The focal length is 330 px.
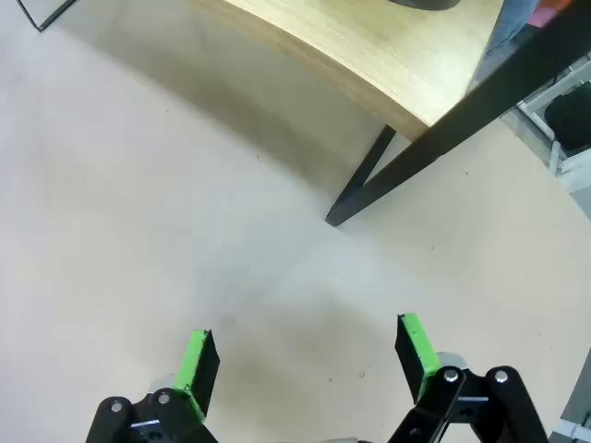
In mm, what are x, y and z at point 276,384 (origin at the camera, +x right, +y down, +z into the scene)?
(-15, 122, 241)

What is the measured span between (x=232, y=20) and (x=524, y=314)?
0.355 metres

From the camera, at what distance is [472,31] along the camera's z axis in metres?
0.123

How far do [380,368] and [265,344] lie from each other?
9.8 cm

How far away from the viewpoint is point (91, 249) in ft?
0.779

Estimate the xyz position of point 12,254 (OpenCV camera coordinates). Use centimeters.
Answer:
(-25.8, 2.4, 22.4)

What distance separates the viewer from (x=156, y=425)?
0.079 m

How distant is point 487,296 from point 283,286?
193 mm

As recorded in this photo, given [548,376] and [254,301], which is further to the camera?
[548,376]

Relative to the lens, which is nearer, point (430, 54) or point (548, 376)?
point (430, 54)

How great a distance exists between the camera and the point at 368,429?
0.799 ft

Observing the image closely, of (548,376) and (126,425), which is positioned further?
(548,376)

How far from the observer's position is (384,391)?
0.250 metres

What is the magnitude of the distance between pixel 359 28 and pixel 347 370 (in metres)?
0.238

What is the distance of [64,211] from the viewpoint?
238 millimetres

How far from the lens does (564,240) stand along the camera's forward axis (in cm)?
30.2

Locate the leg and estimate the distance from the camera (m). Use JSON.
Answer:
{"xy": [442, 130], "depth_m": 0.104}

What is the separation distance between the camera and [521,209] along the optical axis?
0.297 metres
